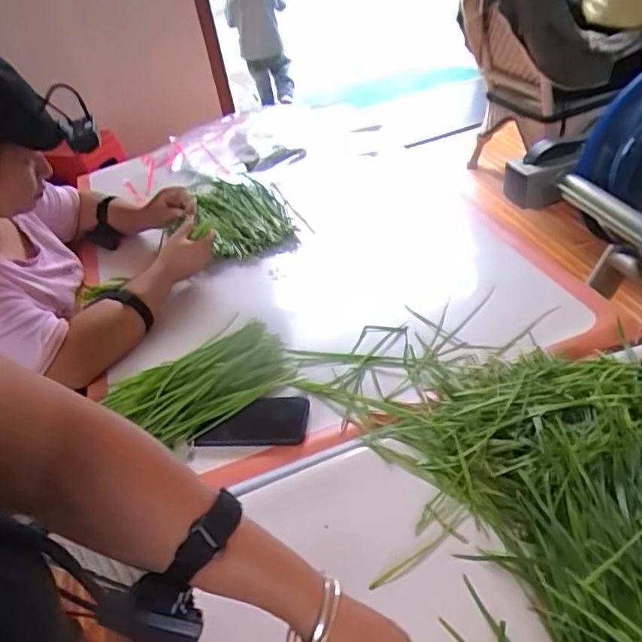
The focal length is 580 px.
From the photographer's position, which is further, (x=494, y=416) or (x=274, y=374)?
(x=274, y=374)

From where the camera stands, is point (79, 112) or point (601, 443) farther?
point (79, 112)

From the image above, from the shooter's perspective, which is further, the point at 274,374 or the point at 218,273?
the point at 218,273

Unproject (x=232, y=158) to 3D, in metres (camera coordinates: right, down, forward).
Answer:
(-0.208, -0.382, 1.367)

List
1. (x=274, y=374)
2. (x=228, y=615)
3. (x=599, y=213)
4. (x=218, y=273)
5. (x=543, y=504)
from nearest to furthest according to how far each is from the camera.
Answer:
(x=543, y=504) → (x=228, y=615) → (x=274, y=374) → (x=218, y=273) → (x=599, y=213)

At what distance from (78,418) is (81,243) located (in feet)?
3.023

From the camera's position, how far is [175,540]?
390mm

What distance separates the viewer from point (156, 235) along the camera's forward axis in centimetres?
123.5

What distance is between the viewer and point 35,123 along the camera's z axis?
85.0cm

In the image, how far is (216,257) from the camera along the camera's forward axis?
109.9 centimetres

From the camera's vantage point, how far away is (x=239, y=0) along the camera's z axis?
2.483 metres

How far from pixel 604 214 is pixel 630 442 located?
0.938 meters

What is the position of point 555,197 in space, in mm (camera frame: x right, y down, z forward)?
(596, -315, 1474)

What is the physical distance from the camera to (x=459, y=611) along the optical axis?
0.579 m

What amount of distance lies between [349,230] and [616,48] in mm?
1475

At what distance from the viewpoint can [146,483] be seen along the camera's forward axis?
15.35 inches

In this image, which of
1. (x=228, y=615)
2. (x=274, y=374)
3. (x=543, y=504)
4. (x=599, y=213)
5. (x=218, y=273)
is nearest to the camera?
(x=543, y=504)

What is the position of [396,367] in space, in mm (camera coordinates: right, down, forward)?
(109, 66, 833)

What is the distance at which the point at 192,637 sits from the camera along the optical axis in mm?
393

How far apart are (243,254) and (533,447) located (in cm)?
64.4

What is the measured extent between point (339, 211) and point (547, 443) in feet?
3.009

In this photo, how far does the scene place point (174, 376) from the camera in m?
0.826

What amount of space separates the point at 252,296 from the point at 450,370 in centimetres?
41.4
